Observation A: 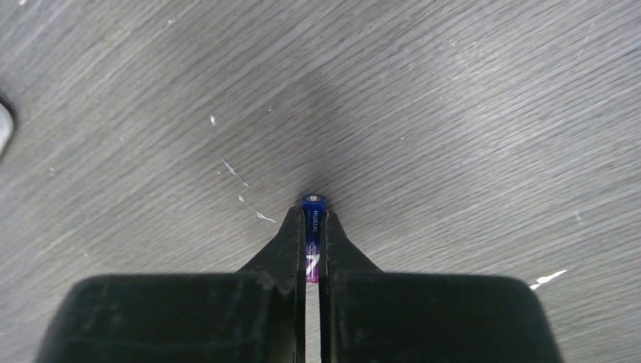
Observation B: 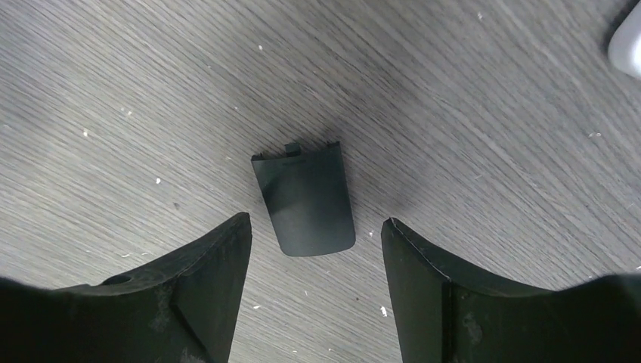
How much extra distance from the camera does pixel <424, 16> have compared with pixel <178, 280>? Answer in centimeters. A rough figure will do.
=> 4 centimetres
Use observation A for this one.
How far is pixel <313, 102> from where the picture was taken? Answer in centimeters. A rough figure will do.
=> 13 centimetres
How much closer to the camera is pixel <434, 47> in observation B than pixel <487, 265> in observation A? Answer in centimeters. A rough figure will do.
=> 3 centimetres
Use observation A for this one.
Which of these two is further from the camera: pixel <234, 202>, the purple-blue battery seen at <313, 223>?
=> pixel <234, 202>
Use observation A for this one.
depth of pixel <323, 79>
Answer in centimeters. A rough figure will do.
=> 13 centimetres
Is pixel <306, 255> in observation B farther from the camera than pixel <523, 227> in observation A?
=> yes
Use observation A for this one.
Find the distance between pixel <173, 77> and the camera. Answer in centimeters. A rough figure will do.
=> 14 centimetres
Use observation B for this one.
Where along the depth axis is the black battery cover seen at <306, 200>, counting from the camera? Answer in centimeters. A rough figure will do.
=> 15 centimetres
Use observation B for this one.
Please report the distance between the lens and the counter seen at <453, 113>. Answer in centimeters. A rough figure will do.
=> 13 centimetres
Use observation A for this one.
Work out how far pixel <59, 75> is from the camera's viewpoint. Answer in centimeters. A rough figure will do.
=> 14 centimetres
